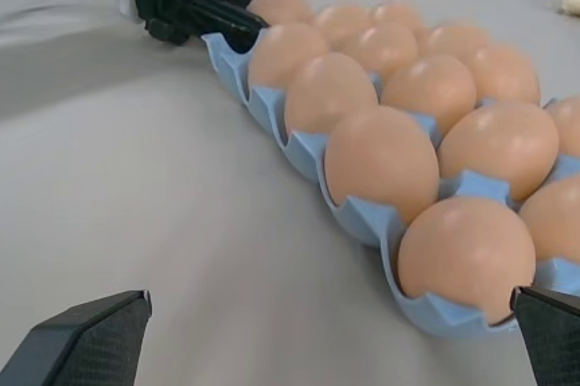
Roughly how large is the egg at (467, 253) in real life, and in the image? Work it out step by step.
Actual span ≈ 4.0 cm
Edge pixels: (406, 233), (533, 275)
Apparent span = √((533 - 406)² + (275 - 233)²) = 134 px
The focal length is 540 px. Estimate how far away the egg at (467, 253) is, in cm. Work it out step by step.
Depth = focal length · actual span / apparent span = 540 · 4.0 / 134 = 16.1 cm
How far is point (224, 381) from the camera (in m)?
0.167
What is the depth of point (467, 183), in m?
0.196
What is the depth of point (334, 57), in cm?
23.1
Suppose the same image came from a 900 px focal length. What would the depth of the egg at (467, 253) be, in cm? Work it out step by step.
Depth = focal length · actual span / apparent span = 900 · 4.0 / 134 = 26.9 cm
